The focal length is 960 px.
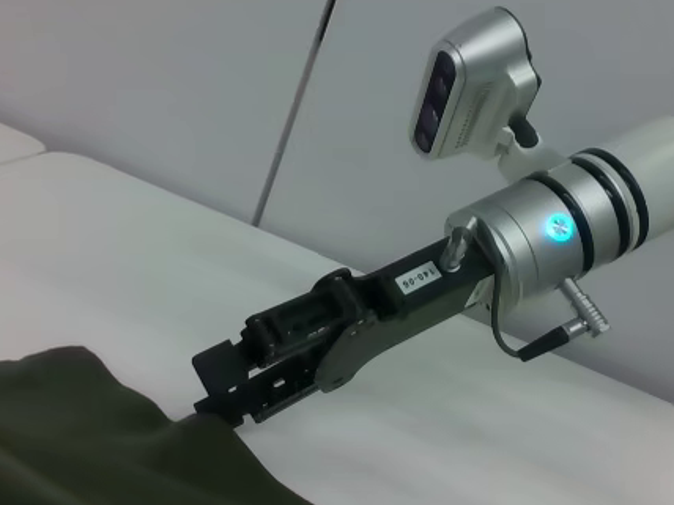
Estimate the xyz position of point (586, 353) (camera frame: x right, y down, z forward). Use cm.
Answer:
(19.5, 7.9, 76.0)

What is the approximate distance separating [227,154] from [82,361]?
13.38 inches

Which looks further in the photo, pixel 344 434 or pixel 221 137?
pixel 221 137

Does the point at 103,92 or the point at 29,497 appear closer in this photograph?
the point at 29,497

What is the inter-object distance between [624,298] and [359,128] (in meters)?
0.24

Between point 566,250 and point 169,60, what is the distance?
427 millimetres

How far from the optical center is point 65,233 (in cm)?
63.9

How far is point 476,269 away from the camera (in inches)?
18.13

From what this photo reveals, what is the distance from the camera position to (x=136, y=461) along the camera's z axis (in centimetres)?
40.4

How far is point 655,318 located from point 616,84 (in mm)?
183

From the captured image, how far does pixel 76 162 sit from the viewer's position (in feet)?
2.58

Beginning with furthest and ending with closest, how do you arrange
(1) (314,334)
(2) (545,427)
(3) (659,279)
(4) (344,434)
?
(3) (659,279)
(2) (545,427)
(4) (344,434)
(1) (314,334)

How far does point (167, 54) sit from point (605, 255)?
1.423 feet

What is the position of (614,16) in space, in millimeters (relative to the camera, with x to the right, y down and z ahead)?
(198, -169, 692)

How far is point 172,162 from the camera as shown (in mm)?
800

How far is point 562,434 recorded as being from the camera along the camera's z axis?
2.027 feet

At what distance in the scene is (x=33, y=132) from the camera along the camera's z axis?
81.8 centimetres

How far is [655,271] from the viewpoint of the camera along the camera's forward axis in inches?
29.03

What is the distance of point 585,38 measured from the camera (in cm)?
70.1

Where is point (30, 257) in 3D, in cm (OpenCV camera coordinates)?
(-18.8, 0.3, 58.6)

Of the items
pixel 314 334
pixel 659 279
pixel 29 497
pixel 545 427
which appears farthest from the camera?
pixel 659 279

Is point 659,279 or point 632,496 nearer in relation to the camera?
point 632,496

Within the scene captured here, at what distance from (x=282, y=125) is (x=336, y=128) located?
44 millimetres
